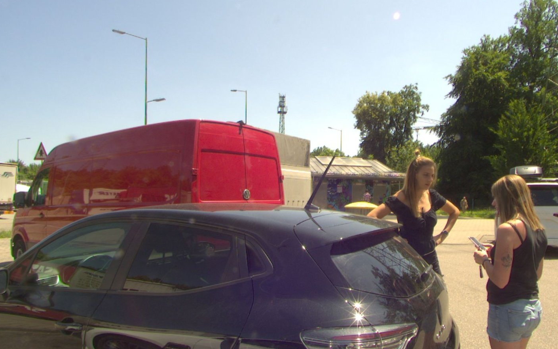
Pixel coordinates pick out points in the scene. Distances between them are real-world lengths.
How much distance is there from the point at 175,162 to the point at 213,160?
1.60 feet

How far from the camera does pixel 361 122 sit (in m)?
64.1

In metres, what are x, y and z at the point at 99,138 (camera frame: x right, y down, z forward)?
(-2.96, -0.57, 6.76)

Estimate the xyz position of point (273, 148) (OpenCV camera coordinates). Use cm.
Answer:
(-8, -38, 616)

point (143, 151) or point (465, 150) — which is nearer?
point (143, 151)

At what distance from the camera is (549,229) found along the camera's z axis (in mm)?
2060

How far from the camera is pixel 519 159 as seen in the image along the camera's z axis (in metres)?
29.7

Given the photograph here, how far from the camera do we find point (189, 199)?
4976mm

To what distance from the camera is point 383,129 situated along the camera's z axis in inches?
2537

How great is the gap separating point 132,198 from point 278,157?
222cm

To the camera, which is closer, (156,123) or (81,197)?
(156,123)

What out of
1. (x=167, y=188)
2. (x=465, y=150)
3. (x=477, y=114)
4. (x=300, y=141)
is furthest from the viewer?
(x=477, y=114)

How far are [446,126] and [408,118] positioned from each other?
12.5m

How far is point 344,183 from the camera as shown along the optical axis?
29.4 metres

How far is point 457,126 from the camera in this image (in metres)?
47.1

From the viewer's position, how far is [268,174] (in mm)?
5999

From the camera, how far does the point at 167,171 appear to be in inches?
209

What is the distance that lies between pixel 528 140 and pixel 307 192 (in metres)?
28.4

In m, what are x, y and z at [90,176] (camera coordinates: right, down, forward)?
(-3.10, 0.04, 6.70)

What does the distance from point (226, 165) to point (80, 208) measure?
118 inches

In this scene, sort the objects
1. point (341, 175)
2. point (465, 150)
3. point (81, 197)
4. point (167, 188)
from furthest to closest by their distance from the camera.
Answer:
point (465, 150) > point (341, 175) > point (81, 197) > point (167, 188)

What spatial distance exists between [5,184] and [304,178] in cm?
2943

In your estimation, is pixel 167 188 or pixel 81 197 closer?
pixel 167 188
